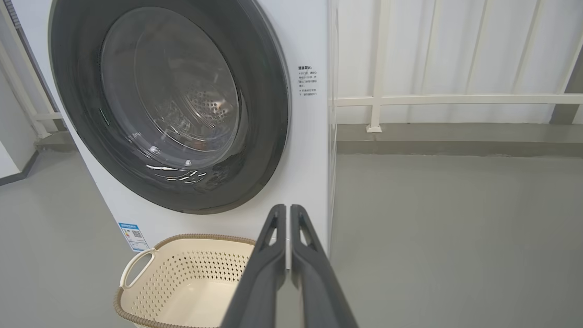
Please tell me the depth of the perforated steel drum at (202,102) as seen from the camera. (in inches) 18 inches
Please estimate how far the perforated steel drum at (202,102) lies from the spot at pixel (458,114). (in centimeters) 122 centimeters
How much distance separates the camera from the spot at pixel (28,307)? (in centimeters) 57 centimeters
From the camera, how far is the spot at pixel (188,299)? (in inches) 23 inches
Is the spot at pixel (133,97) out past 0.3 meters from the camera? yes
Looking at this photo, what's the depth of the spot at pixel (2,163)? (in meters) 1.24 meters
